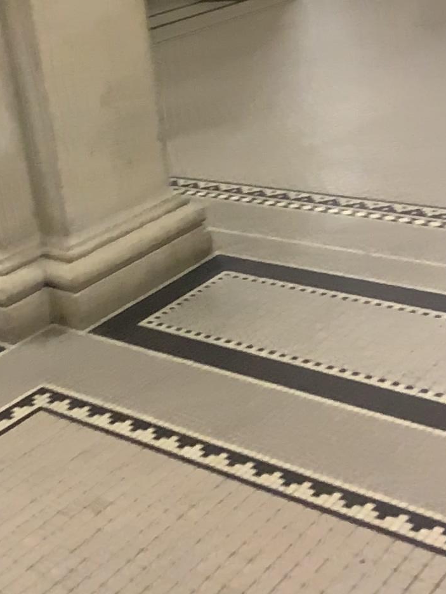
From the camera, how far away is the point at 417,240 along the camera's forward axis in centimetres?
372

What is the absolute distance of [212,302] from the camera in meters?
3.40

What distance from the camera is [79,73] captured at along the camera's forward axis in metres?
3.25

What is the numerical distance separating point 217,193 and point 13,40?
1524 mm

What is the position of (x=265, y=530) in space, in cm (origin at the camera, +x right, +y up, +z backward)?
(9, -50, -227)

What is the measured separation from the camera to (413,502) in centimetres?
231

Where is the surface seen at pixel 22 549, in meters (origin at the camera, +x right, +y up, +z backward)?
(-0.45, -0.56, -2.29)

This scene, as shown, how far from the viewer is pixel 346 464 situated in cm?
247

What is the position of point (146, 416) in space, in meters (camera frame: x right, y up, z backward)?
(-0.21, -0.32, -2.77)

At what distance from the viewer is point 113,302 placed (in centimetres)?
344

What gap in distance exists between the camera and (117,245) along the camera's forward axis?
3434 mm

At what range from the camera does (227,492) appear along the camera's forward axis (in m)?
2.42

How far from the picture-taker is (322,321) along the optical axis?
10.4 ft
